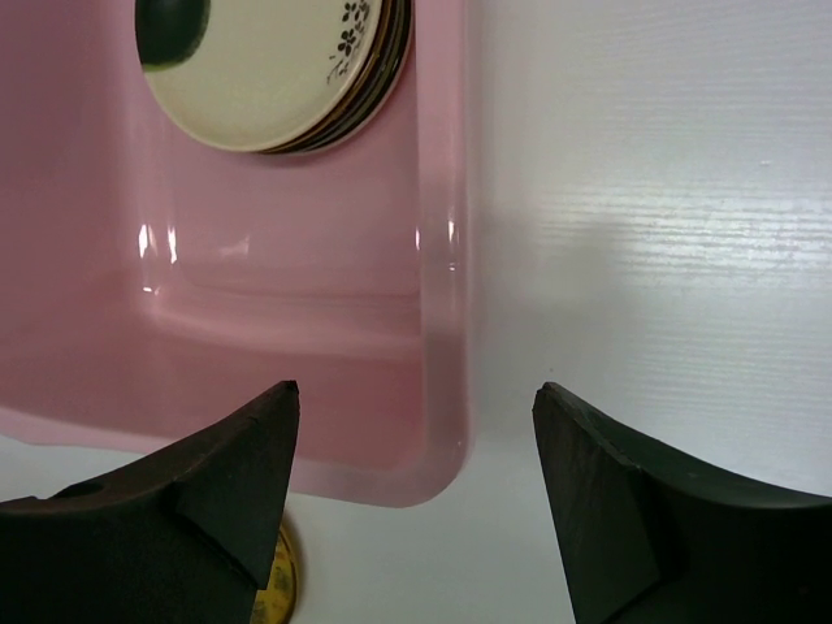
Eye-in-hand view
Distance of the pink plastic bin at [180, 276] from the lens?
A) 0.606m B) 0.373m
B
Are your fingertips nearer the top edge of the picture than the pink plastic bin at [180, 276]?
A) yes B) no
B
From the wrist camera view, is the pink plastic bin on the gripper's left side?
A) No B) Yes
B
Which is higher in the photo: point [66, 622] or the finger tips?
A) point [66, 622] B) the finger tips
B
